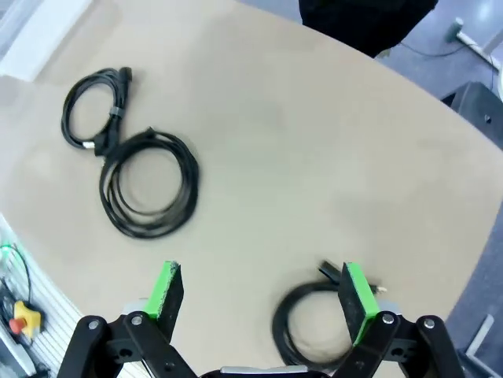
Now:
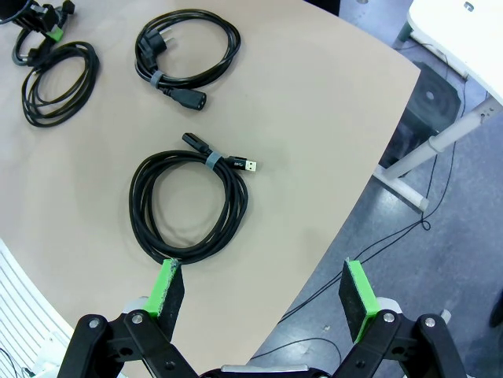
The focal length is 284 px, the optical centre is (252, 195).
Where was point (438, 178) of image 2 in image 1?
hidden
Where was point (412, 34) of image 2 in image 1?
[458, 34]
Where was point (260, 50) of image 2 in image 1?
[382, 159]
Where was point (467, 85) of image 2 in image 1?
out of view
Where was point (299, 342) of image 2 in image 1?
hidden
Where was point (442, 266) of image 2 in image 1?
[487, 274]
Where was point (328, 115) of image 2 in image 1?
[442, 232]
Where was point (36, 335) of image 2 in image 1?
out of view
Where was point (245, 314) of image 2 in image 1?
out of view
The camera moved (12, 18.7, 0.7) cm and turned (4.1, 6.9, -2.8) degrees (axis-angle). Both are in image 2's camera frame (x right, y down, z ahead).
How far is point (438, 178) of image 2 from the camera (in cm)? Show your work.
In image 1: hidden, so can't triangulate
Depth ≈ 121.8 cm
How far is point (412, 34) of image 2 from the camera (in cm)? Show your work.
In image 1: (458, 34)
Lens distortion: too large to triangulate
Depth ≈ 132.7 cm
